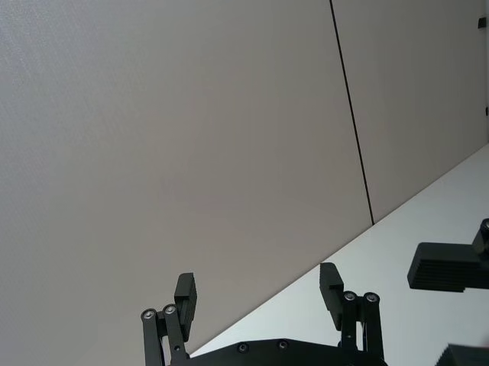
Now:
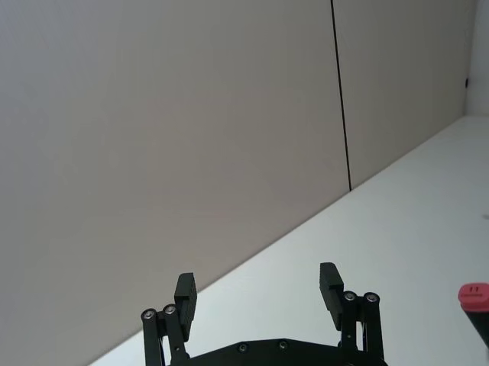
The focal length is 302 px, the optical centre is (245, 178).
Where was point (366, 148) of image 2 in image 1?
[385, 181]
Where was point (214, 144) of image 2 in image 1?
[235, 184]
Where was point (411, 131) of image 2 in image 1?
[431, 162]
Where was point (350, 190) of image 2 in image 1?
[373, 224]
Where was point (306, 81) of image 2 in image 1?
[320, 121]
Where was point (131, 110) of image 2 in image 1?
[159, 157]
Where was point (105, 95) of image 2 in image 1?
[137, 145]
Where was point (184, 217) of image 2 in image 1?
[208, 255]
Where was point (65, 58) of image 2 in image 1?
[103, 115]
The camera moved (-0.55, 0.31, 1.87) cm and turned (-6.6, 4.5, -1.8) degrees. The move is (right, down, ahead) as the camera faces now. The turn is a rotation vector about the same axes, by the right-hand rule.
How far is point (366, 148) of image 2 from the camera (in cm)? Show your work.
Match in image 1: (385, 181)
Lens distortion: small
Corrected for the turn = (385, 181) rotated by (6.6, -4.5, 1.8) degrees = (358, 150)
Parallax in x = 358 - 366 = -8 px, too small to triangulate
Depth ~ 50.1 cm
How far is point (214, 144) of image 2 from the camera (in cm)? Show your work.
Match in image 1: (235, 184)
Lens distortion: small
Corrected for the turn = (235, 184) rotated by (6.6, -4.5, 1.8) degrees = (211, 148)
Parallax in y = 148 - 144 = 4 px, too small to triangulate
Depth ~ 34.2 cm
